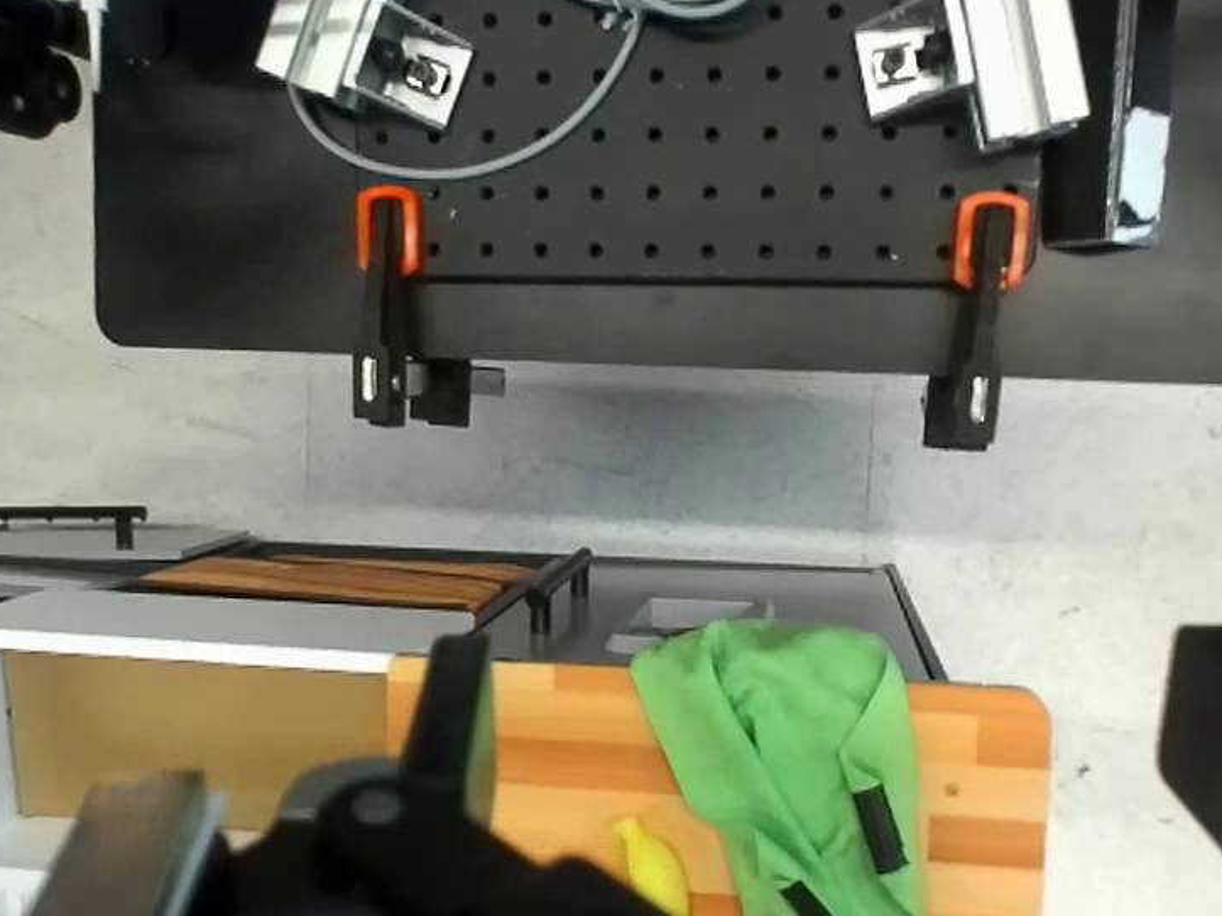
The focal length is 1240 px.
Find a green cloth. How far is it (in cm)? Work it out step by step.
Position in the image: (771, 700)
Opposite edges: (686, 799), (916, 769)
Apparent span = sqrt((916 - 686)^2 + (799 - 769)^2) = 232 px
Physical span ≈ 13.3 cm
Depth = focal length * physical span / apparent span = 1240 * 13.3 / 232 = 71.1 cm
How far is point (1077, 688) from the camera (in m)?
1.238
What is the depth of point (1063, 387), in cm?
120.7
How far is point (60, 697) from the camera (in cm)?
91.3
